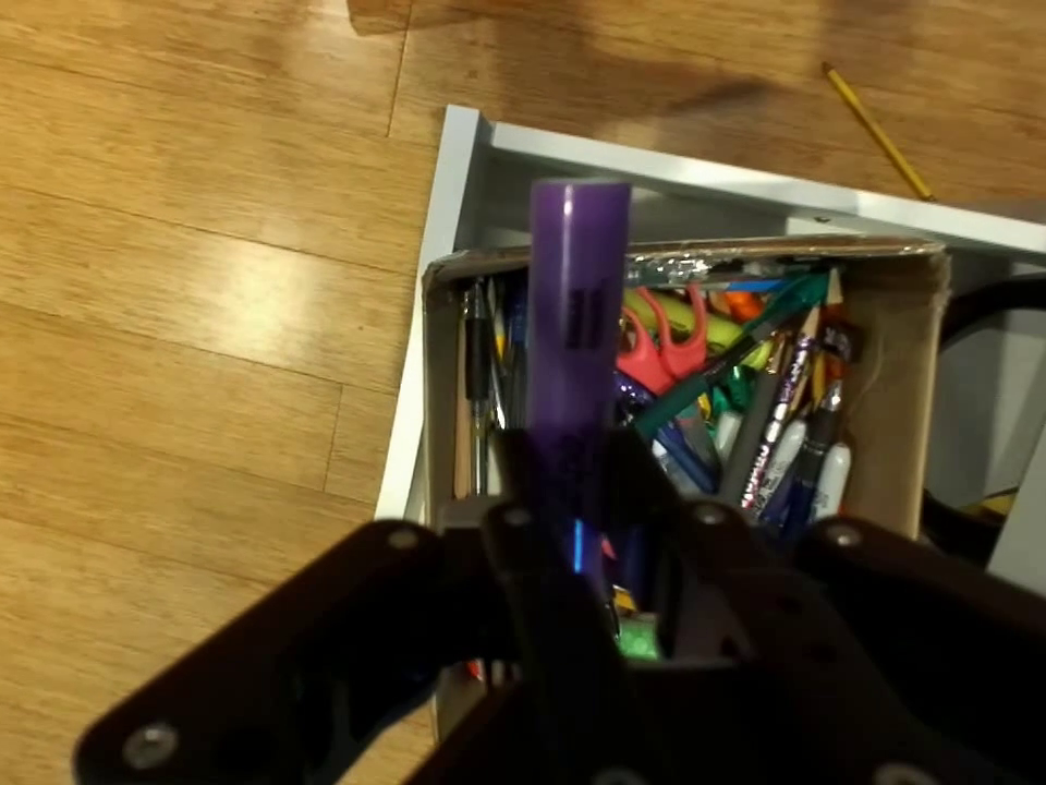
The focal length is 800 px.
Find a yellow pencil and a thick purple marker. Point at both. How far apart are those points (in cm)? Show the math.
Yellow pencil: at (832, 74), depth ≈ 80.9 cm
Thick purple marker: at (580, 210), depth ≈ 14.4 cm
Difference in the image plane ≈ 48.4 cm
Depth difference = 80.9 - 14.4 = 66.5 cm
Straight-line distance = √(difference in the image plane² + depth difference²) = √(48.4² + 66.5²) = 82.2 cm
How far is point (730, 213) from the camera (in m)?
0.464
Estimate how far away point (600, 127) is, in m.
0.857
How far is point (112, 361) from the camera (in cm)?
99.9
